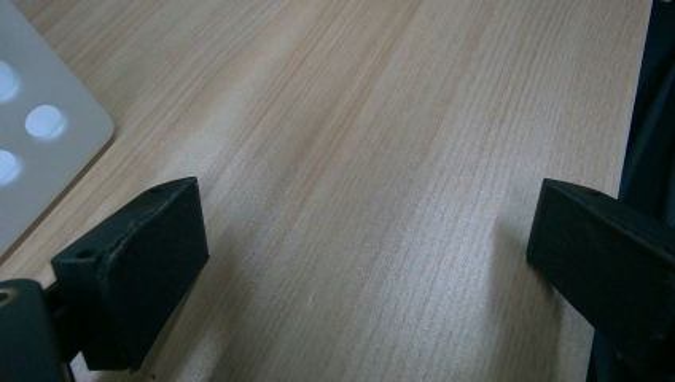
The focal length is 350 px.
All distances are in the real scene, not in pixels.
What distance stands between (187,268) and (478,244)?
0.078 metres

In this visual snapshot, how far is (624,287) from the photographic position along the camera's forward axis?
0.207ft

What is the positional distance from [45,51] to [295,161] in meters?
0.075

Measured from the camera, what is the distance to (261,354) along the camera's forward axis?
0.287 ft

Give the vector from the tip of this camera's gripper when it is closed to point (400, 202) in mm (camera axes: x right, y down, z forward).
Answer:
(9, -4, -9)

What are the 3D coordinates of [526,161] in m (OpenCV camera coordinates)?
(0.060, -0.010, 0.110)

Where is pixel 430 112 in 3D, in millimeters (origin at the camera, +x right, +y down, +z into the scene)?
(32, -27, 118)

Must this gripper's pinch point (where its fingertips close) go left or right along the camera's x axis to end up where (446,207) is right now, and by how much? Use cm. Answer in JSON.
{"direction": "right", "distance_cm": 2.3}

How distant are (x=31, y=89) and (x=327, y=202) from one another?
8.8 centimetres

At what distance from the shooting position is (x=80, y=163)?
0.351 ft

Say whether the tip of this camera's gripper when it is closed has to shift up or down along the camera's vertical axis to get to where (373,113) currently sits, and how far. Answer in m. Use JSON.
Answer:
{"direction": "up", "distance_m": 0.034}

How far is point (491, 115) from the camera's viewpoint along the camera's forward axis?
117 mm

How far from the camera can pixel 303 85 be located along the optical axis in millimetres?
122

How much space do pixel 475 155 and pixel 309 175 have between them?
0.175ft

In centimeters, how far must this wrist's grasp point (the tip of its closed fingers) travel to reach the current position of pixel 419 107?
4.1

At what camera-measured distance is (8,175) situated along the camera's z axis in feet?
0.318

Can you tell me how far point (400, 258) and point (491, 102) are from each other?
0.213ft

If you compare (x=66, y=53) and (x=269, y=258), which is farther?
(x=66, y=53)

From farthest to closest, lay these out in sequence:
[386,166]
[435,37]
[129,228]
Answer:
[435,37], [386,166], [129,228]

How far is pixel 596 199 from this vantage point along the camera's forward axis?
7.2cm

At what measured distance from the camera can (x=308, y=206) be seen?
0.340 ft

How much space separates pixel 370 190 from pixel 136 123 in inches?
3.21

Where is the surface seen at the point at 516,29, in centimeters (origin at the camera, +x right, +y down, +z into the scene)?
(7.0, -6.3, 13.4)

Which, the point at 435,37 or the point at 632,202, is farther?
the point at 435,37

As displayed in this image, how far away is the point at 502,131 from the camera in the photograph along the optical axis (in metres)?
0.115

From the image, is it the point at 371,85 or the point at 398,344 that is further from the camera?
the point at 371,85

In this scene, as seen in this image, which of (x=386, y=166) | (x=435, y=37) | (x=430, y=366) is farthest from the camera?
(x=435, y=37)
